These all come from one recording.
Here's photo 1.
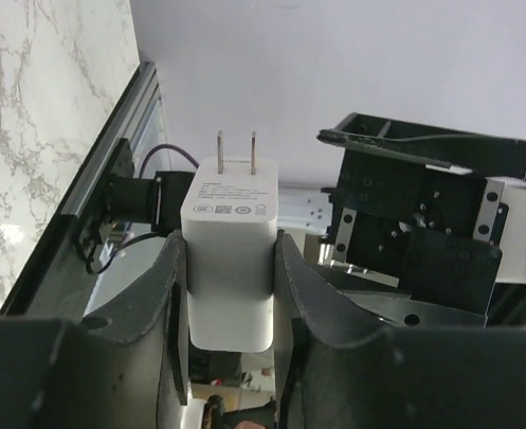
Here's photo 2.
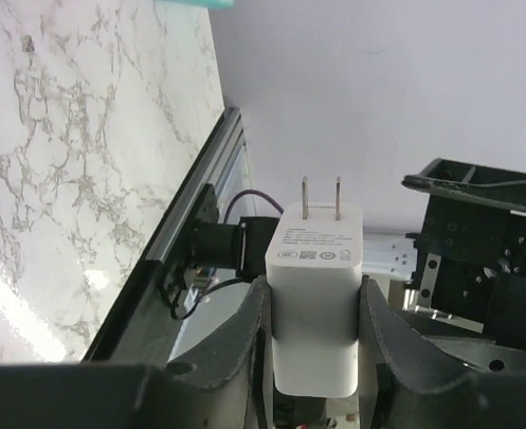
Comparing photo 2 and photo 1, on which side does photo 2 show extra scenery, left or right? left
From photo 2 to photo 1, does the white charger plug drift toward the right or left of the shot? left
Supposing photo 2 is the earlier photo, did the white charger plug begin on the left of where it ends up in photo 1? no
